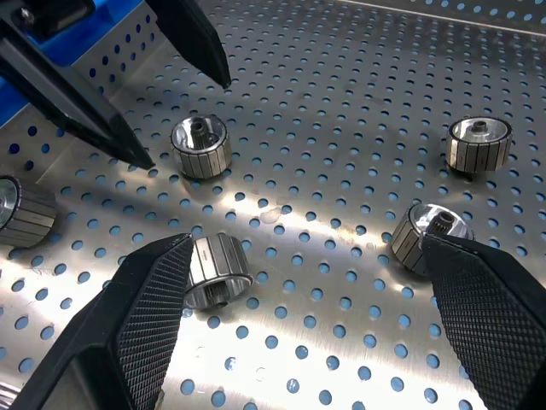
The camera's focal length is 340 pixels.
- Estimate the distance between the camera and pixel (313,235). Roughly is fine.
- Close to 212 millimetres.
- Estimate the distance between the camera and pixel (499,136). Roughly is fine.
- Close to 217 millimetres.
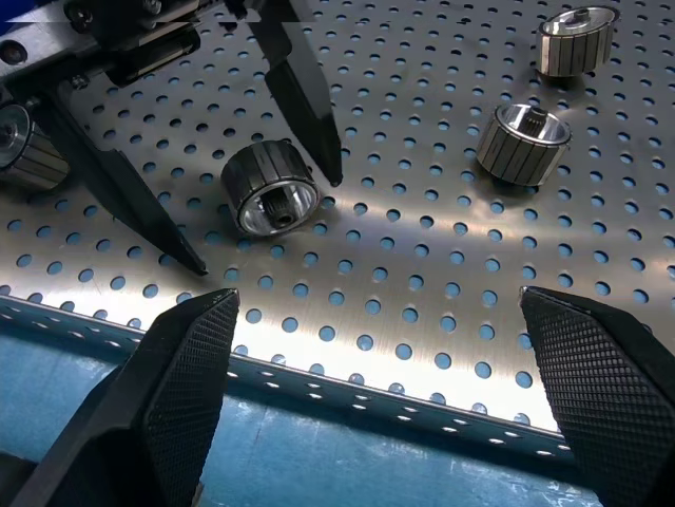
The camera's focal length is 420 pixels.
- Estimate the distance between the camera and pixel (29,23). Roughly is fine.
- Close to 118 millimetres.
- Estimate the distance between the camera and pixel (560,199). Roughly is fine.
- Close to 206 millimetres.
